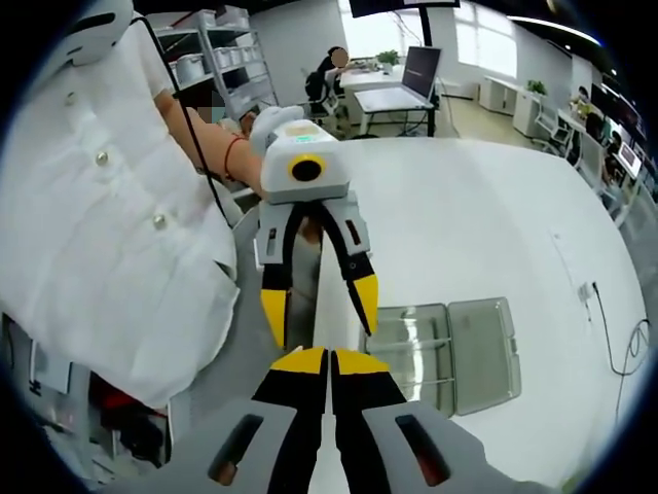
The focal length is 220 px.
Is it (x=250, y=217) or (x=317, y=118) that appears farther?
(x=317, y=118)

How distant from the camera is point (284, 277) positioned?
0.170m

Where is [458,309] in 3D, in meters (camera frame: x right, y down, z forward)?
(0.187, 0.085, 0.271)

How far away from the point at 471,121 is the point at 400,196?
3.435m

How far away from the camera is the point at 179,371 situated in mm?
152

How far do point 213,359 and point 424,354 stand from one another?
282 mm

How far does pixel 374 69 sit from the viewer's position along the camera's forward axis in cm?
216.0

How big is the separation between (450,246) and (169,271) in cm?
43.9

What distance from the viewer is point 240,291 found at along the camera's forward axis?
267mm

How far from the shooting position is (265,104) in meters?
2.580

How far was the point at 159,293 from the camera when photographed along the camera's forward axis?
0.148 m

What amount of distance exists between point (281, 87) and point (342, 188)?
3.581 meters

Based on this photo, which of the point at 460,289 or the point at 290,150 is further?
the point at 460,289

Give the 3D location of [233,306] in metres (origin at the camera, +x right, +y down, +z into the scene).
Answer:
(-0.118, 0.067, 0.244)

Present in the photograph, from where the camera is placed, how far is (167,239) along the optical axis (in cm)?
16.1

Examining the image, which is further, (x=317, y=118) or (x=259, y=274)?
(x=317, y=118)

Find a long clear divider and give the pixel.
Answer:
[422, 345]

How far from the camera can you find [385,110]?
24.93 inches
